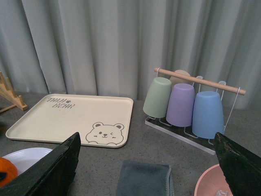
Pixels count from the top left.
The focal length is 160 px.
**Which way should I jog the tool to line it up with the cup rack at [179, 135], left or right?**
It's right for the cup rack at [179, 135].

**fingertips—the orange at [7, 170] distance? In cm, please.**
Something like 37.5 centimetres.

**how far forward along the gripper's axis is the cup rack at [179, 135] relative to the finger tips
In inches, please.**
The cup rack at [179, 135]: 11.5 inches.

